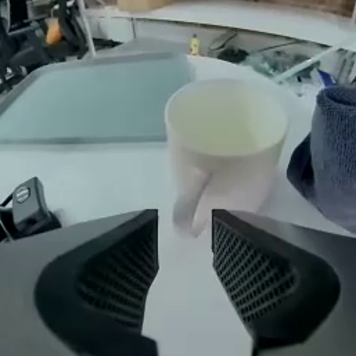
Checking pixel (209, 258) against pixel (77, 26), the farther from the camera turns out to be pixel (77, 26).
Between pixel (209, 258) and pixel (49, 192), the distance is 16.8 centimeters.
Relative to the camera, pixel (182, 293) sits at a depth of 15.3 centimeters.
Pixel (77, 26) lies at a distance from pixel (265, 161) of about 172.7 centimeters.
